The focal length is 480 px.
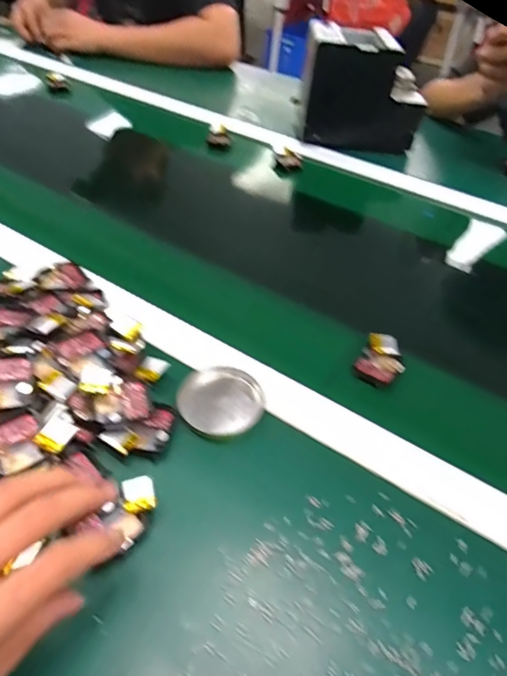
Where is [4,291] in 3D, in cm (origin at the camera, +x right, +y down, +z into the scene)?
(-22.4, -4.2, 43.5)

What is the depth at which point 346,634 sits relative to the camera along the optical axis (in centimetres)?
27.9

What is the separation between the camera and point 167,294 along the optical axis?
1.177m

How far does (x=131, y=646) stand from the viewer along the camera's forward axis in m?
0.272

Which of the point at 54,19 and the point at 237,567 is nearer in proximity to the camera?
the point at 237,567

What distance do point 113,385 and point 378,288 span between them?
2.433ft

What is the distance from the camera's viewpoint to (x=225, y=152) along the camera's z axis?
77.0 cm

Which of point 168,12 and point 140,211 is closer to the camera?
point 168,12

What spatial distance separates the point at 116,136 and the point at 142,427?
1.112m

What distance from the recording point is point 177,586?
0.970ft

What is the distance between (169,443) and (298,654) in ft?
0.517

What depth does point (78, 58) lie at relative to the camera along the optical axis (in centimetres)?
103.6

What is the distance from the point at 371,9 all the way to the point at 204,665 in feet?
9.381

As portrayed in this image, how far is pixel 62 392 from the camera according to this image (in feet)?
1.155

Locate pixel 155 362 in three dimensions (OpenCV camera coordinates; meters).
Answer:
(-0.081, 0.020, 0.399)

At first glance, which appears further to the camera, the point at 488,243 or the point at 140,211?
the point at 140,211

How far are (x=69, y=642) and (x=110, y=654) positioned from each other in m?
0.025

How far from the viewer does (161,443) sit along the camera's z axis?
0.356 m

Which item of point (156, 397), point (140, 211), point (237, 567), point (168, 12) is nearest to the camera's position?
point (237, 567)

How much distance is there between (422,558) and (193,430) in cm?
17.9

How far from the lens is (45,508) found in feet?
0.785

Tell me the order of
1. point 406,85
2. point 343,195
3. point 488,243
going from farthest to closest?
point 488,243
point 343,195
point 406,85

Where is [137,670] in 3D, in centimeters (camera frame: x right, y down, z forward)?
(-6.3, 18.1, 26.4)
